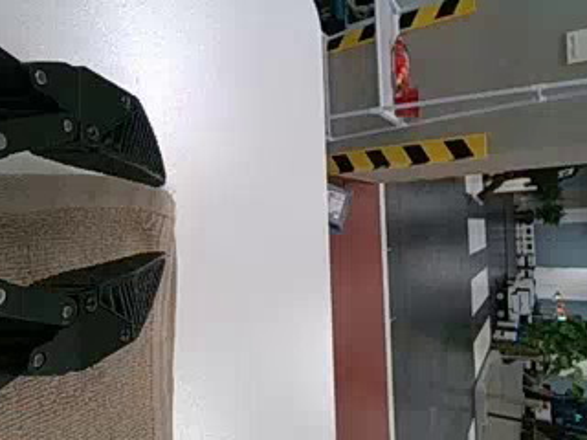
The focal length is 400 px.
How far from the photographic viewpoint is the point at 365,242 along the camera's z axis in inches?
101.52

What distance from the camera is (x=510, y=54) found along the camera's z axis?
160.6cm

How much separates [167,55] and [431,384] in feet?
13.917

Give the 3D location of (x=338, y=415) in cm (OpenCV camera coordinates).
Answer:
(24.2, 105.0, 212.4)

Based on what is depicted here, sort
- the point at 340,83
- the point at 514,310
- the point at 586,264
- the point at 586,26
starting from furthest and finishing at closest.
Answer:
1. the point at 586,264
2. the point at 514,310
3. the point at 340,83
4. the point at 586,26

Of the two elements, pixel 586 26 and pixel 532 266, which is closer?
pixel 586 26

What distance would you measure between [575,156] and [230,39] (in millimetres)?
2092

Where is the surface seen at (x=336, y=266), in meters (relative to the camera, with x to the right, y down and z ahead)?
(0.239, 0.258, 2.195)

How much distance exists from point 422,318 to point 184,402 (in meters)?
3.751

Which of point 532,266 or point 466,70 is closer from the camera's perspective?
point 466,70

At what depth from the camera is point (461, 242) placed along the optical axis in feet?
18.105

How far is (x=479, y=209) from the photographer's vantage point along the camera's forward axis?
7.194 m

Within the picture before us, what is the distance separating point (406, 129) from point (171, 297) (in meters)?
1.760

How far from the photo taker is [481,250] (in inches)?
279.52

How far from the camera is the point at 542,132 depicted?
1.548 m

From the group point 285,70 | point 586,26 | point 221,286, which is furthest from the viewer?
point 586,26

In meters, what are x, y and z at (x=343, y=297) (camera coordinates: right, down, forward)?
(0.287, 0.442, 2.252)

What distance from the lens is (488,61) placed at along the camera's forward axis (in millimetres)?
1652

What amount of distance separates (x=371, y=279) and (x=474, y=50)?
1.496m

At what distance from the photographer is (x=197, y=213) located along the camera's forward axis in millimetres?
256

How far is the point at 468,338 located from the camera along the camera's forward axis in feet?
18.602

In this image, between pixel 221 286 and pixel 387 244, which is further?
pixel 387 244

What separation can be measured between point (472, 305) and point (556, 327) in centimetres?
301.2
